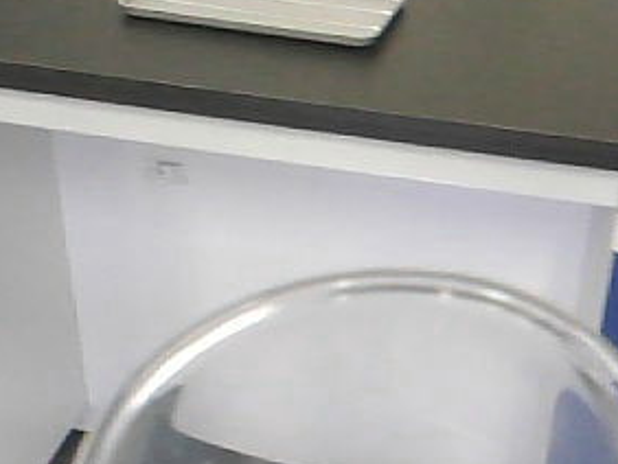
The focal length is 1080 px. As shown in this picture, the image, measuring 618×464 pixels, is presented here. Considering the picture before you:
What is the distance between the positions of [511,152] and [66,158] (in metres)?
0.731

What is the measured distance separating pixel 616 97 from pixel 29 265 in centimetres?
78.4

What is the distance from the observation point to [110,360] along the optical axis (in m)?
1.542

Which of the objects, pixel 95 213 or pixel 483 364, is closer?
pixel 483 364

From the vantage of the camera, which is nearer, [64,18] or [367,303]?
[367,303]

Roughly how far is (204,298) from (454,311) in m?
1.345

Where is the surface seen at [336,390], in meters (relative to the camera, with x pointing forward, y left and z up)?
(0.121, -0.003, -0.018)

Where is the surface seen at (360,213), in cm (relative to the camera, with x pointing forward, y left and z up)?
(132.8, -6.3, 2.3)

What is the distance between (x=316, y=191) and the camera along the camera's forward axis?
1.329 m

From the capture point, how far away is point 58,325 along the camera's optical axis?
146.9 centimetres

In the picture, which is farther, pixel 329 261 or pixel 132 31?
pixel 329 261

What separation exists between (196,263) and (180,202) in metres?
0.089

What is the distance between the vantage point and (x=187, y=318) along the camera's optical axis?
147.6 cm

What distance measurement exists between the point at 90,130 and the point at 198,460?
83.2cm

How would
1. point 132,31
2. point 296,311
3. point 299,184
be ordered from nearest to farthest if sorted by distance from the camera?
point 296,311, point 132,31, point 299,184

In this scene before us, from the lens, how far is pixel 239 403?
0.384 feet

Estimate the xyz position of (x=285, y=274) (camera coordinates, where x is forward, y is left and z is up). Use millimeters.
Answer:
(1397, 29, -55)

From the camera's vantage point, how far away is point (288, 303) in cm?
11.5

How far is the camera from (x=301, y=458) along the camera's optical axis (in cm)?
12.4

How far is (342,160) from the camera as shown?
0.873m

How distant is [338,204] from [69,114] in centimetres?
47.4

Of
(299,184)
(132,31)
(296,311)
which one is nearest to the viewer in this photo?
(296,311)

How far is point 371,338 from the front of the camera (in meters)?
0.119
